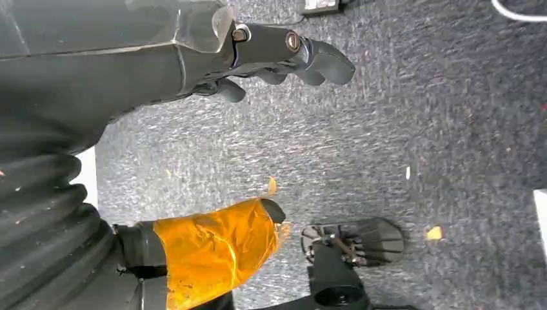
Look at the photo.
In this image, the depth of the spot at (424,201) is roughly 55.9 centimeters.
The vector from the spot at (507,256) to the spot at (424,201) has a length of 16.2 centimeters.
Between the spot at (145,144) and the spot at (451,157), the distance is 99.1 centimeters.
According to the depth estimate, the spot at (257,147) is 78.2 centimeters from the camera.
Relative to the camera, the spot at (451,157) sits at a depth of 53.4 centimeters.
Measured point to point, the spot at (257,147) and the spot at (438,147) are 44.5 centimeters apart.
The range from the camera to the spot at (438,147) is 54.6 centimeters.
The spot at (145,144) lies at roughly 105.0 centimeters from the camera.
